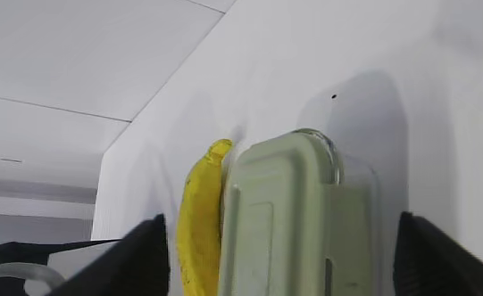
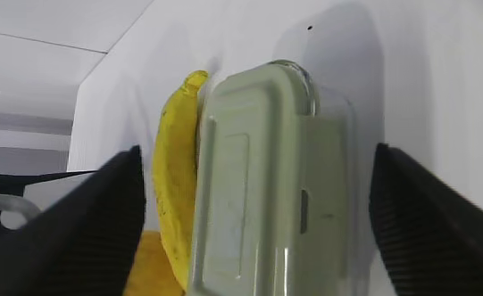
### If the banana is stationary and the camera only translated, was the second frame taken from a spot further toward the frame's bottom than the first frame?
Yes.

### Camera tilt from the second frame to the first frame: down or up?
Up.

